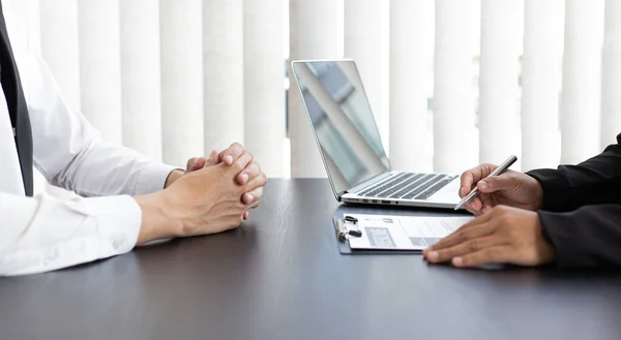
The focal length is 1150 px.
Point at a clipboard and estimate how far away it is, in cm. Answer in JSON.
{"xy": [392, 232], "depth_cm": 158.2}
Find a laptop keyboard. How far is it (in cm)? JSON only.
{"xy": [409, 186], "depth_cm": 197.7}
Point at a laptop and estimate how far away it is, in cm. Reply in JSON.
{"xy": [360, 143], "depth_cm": 209.7}
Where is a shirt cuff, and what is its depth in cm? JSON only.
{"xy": [114, 222], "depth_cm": 148.0}
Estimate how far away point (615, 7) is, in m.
2.568
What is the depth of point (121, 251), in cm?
148.5
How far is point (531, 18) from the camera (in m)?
2.652
